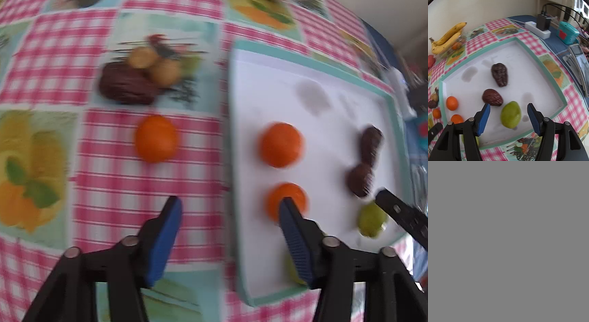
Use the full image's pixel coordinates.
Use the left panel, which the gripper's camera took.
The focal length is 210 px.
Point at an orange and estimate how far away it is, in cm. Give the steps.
Pixel: (156, 138)
Edge pixels: (156, 114), (156, 163)
Span in pixels = 163 − 114 = 49 px
Actual span ≈ 3.4 cm
Depth = focal length × actual span / span in pixels = 210 × 3.4 / 49 = 14.6 cm
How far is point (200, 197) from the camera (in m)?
0.164
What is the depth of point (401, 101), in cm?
33.5
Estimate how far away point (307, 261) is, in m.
0.071
